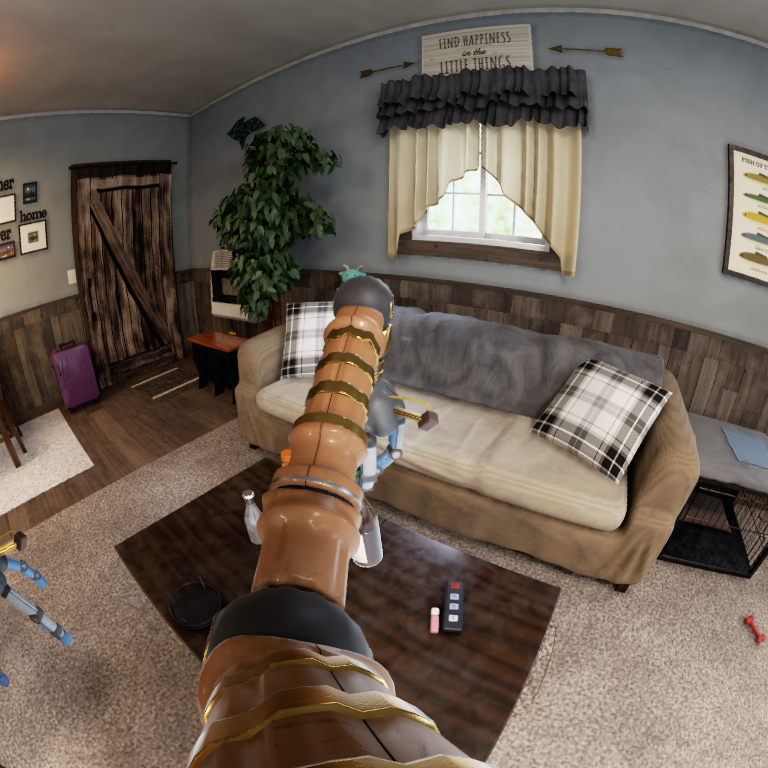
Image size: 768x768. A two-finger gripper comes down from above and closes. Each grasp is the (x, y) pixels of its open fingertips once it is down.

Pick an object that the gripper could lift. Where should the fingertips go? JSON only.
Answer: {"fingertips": [[438, 604], [468, 606]]}

